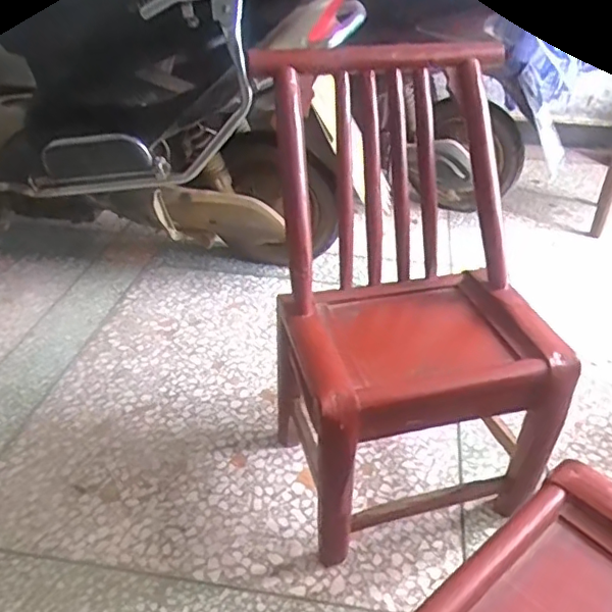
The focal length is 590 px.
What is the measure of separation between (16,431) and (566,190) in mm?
1829

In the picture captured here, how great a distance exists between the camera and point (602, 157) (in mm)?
2253

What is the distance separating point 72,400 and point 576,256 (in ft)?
4.530

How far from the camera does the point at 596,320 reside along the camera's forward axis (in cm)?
147.0

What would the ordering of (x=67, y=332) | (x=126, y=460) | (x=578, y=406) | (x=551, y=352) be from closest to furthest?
(x=551, y=352)
(x=126, y=460)
(x=578, y=406)
(x=67, y=332)

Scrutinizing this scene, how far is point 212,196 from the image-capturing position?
1434mm

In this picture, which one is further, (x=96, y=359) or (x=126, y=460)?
(x=96, y=359)

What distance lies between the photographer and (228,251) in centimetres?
164.2

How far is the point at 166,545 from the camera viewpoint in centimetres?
92.7

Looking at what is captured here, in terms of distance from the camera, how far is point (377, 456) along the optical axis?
1075mm

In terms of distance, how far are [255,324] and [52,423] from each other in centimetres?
48.6

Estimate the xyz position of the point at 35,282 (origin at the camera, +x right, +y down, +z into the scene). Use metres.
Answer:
(-0.675, -0.060, 1.480)

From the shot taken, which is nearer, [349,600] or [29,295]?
[349,600]

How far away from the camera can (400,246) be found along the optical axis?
946mm

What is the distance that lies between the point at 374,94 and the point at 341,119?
0.215 feet

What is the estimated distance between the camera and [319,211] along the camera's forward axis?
150.1 cm

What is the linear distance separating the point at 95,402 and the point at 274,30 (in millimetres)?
792

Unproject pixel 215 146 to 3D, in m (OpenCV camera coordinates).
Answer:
(-0.197, -0.348, 1.296)

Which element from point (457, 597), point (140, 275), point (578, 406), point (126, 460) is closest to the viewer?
point (457, 597)

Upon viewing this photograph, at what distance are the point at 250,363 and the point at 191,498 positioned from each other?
0.351 metres

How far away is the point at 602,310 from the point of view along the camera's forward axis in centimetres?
151.8

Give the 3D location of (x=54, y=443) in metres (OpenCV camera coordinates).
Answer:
(-0.456, 0.249, 1.077)

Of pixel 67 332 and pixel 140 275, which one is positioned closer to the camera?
pixel 67 332
